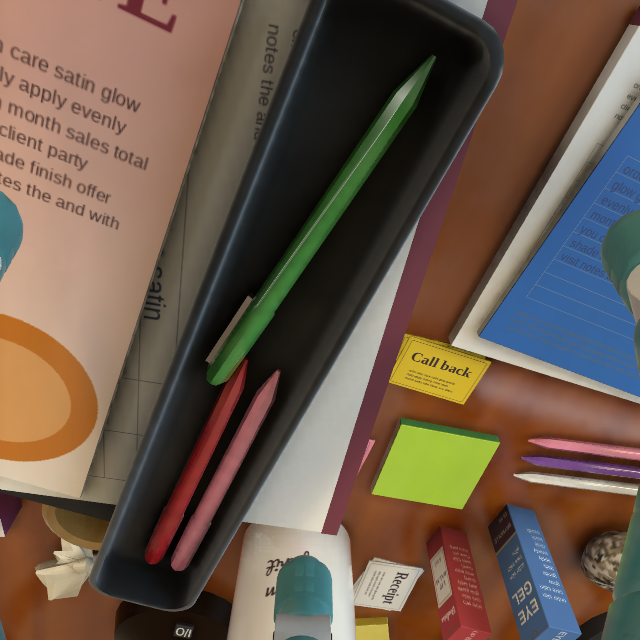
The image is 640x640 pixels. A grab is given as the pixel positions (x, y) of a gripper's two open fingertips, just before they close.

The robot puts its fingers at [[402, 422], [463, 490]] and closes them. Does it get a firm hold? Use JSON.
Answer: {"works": false, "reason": "too_narrow"}

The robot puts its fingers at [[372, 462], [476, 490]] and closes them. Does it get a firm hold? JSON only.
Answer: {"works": true}

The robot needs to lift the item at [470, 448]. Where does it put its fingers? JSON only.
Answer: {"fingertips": [[374, 453], [486, 473]]}

